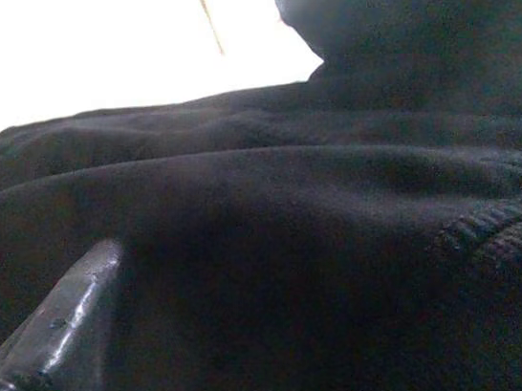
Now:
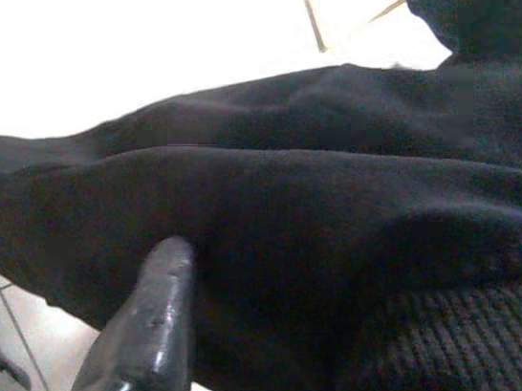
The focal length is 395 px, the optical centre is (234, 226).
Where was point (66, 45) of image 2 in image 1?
out of view
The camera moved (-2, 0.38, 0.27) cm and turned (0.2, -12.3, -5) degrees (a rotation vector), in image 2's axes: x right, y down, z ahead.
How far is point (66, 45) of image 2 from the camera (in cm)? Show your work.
Match in image 1: out of view, so can't triangulate
Depth by eye: about 62.0 cm
